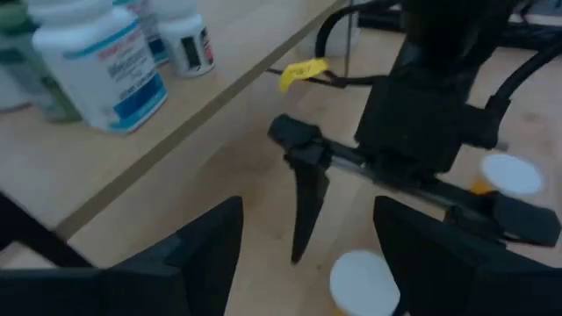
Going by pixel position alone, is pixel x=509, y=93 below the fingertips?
No.

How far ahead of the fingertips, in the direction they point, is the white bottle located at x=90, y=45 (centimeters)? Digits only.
5.8

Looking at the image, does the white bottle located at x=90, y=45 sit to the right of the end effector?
No.

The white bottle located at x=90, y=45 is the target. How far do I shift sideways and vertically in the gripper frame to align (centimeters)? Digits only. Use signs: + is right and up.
(-10.8, 6.2)

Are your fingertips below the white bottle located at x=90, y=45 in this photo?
Yes.

